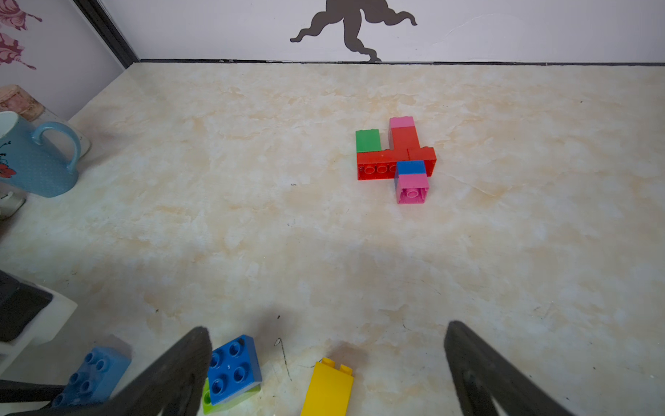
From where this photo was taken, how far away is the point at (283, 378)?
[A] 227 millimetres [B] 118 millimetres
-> [A] 227 millimetres
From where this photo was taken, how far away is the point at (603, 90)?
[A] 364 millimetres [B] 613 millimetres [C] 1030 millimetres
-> [A] 364 millimetres
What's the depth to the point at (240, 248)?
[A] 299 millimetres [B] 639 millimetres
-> [A] 299 millimetres
